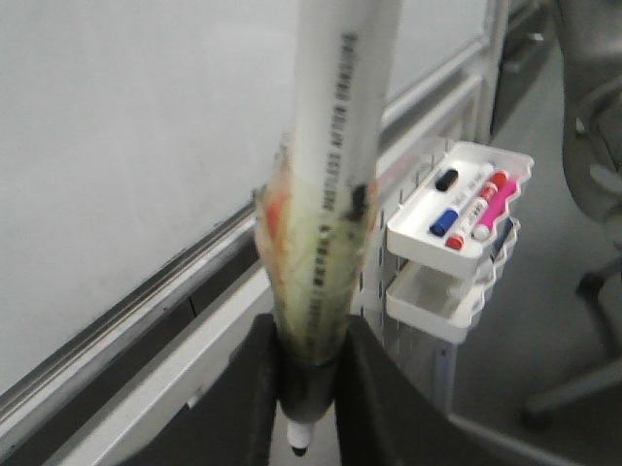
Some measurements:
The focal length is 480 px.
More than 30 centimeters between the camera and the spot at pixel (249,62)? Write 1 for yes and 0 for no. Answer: 0
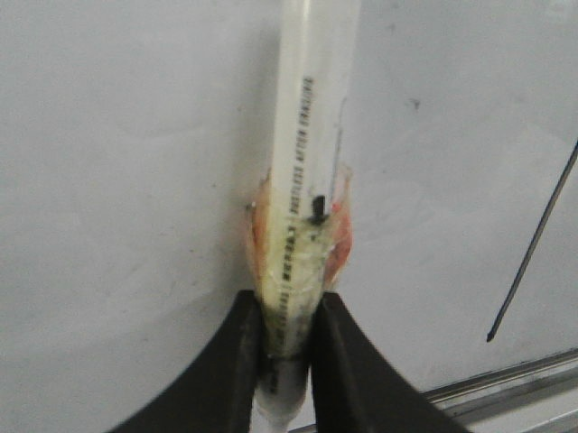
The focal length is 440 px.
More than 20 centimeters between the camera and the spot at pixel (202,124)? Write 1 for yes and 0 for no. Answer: 0
